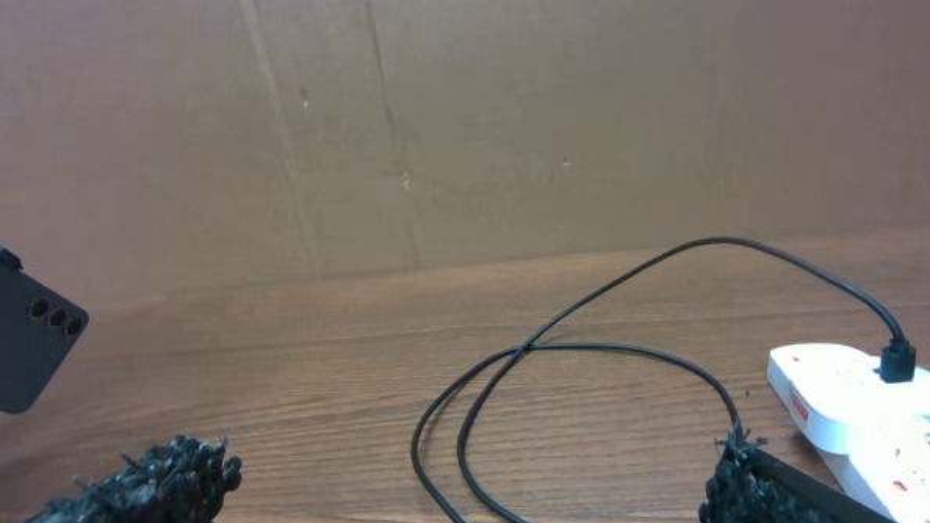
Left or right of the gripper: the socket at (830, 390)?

right

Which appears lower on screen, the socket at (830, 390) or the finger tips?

the finger tips

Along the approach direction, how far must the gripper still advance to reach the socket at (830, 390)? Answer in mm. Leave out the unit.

160

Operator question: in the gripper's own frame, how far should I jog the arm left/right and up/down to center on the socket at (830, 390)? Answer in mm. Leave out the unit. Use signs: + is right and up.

199, -102

